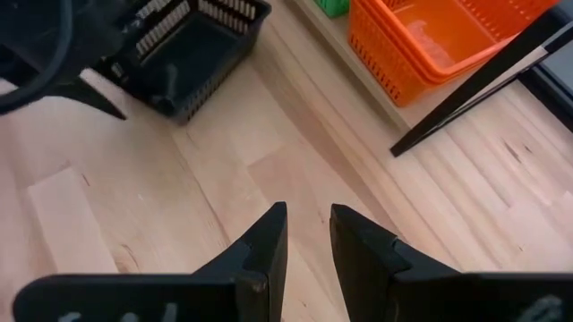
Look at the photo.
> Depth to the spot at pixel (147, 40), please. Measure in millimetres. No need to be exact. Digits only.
304
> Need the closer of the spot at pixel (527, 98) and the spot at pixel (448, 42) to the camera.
spot at pixel (448, 42)
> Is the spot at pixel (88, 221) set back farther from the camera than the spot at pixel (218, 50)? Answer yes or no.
No
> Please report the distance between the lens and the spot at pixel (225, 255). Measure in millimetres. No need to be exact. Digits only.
66
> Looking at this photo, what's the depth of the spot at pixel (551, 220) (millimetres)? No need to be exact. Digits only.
292
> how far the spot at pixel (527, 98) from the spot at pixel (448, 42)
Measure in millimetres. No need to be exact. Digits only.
141
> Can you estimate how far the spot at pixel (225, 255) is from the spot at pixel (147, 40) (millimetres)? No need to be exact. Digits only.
311
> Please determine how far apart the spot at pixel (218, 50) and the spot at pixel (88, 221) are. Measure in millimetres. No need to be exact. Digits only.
217
